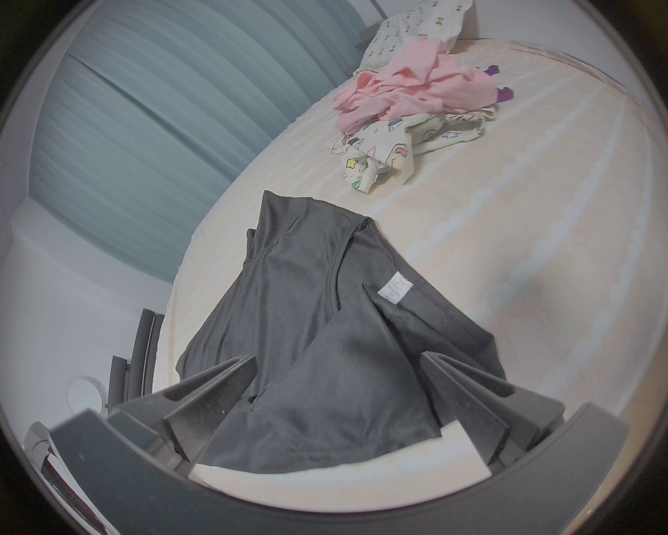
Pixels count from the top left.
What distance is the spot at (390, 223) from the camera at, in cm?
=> 19.6 cm
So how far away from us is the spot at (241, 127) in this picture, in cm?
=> 104.4 cm
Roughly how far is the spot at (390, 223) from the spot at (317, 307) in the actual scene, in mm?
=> 125 mm
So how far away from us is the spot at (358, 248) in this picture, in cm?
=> 20.4 cm
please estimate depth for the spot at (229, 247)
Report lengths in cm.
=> 47.0 cm
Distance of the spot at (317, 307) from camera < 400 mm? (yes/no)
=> Yes
